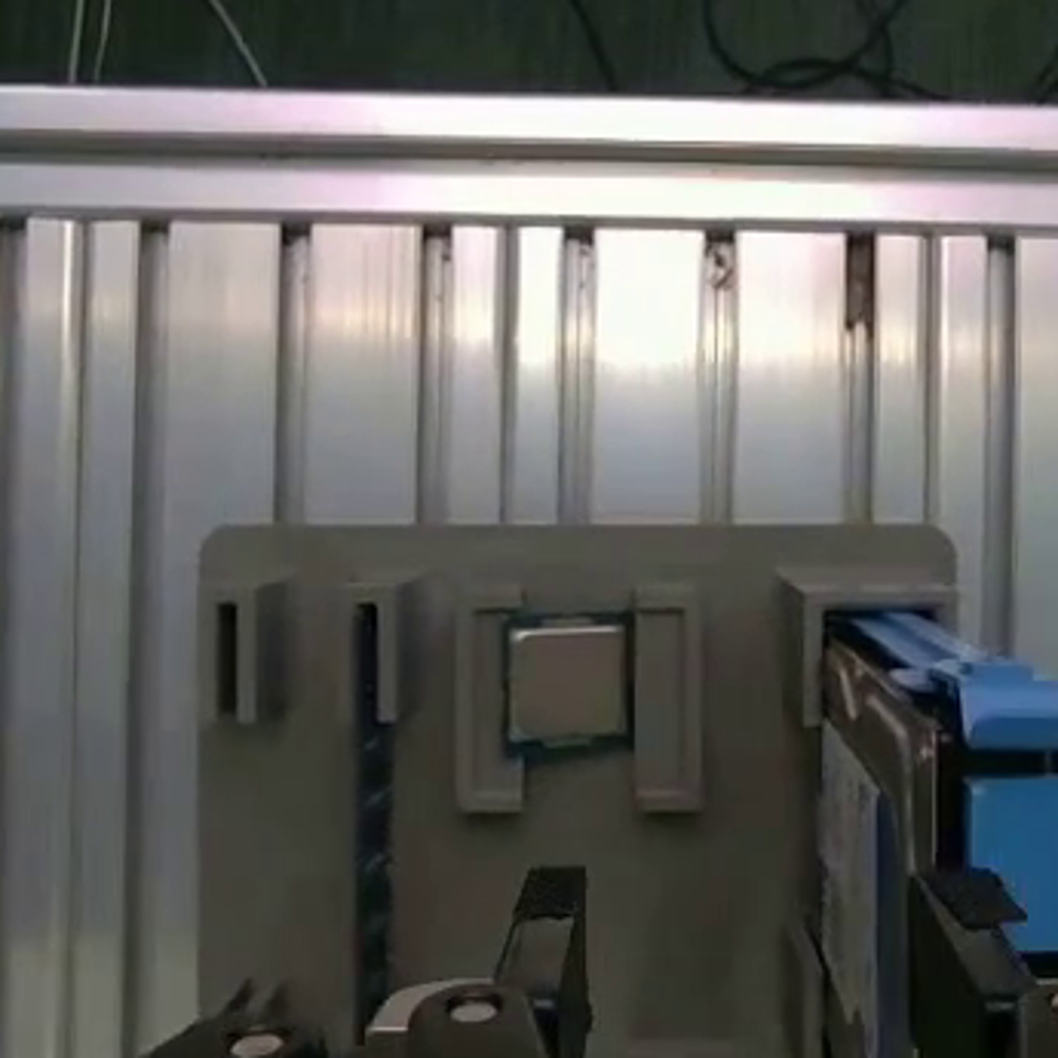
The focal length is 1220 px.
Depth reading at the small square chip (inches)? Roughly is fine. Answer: ~13 inches
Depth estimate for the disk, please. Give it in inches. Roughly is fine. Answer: ~9 inches
